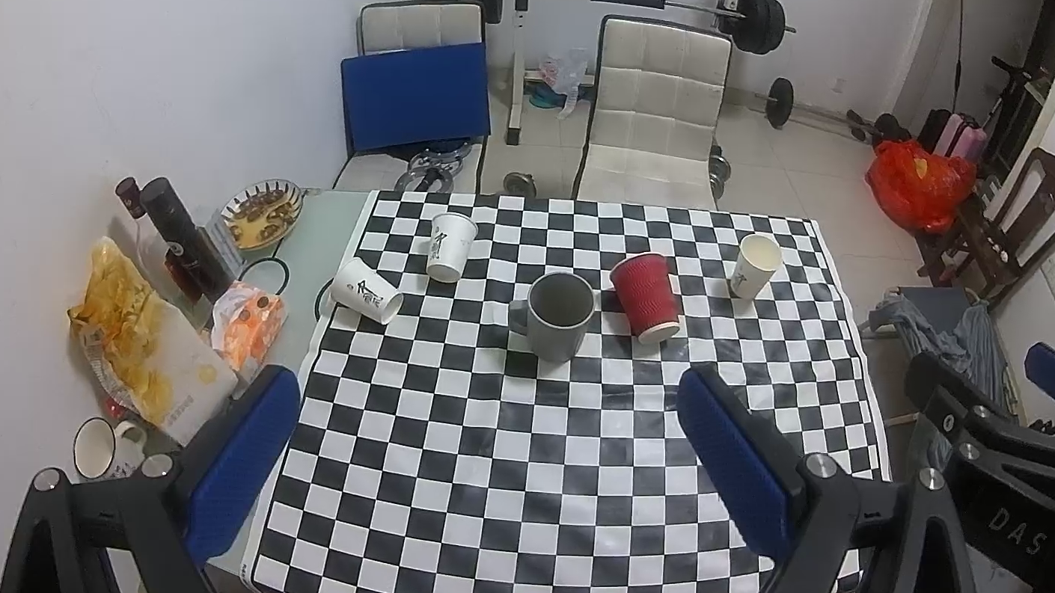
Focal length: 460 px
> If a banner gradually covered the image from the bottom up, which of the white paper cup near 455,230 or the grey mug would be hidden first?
the grey mug
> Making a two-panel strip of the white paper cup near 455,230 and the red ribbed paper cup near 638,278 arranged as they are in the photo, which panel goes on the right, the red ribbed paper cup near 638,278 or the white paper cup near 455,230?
the red ribbed paper cup
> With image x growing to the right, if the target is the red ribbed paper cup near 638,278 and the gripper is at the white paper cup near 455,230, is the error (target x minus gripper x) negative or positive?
positive
